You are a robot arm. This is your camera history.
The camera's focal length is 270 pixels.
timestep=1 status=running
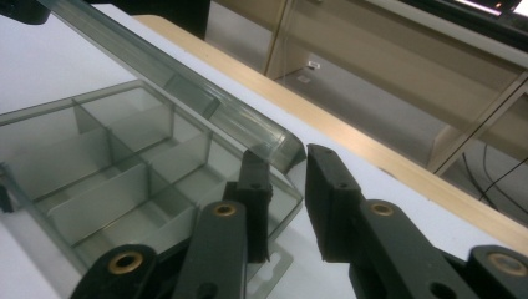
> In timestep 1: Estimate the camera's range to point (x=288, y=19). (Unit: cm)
157.6 cm
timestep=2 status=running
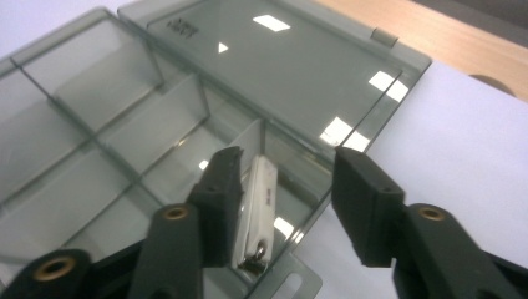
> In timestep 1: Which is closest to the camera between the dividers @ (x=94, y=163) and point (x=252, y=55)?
the dividers @ (x=94, y=163)
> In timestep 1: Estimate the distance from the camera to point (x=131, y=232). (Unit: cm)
19.3 cm
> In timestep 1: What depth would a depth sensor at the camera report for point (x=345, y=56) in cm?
150.2 cm
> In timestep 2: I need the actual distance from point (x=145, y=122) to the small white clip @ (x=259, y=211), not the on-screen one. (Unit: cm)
7.9 cm
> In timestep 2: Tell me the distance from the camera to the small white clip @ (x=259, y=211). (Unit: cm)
12.4 cm
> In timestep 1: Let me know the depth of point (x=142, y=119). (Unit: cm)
23.1 cm
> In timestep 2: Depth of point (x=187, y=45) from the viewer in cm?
22.3 cm
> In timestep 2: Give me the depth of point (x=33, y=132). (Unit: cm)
15.0 cm
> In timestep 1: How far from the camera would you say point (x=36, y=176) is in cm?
18.2 cm
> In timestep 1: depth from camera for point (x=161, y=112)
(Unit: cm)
24.5 cm
